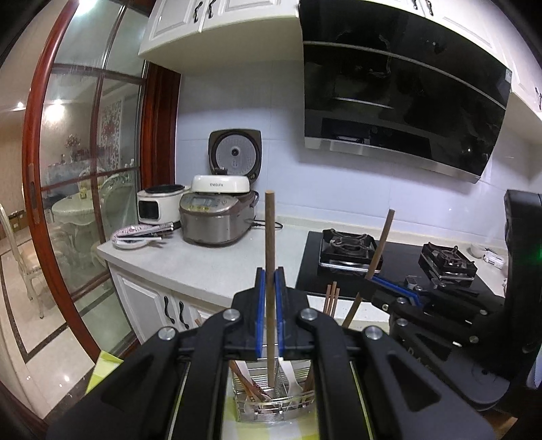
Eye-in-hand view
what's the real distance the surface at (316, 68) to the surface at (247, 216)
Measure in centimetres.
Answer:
61.0 cm
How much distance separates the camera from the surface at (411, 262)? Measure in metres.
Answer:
0.658 m
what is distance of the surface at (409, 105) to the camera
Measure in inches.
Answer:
20.9 in
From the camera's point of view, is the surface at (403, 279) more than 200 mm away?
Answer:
Yes
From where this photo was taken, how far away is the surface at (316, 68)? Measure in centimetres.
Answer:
54.5 cm
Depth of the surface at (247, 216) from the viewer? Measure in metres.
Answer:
0.811 m
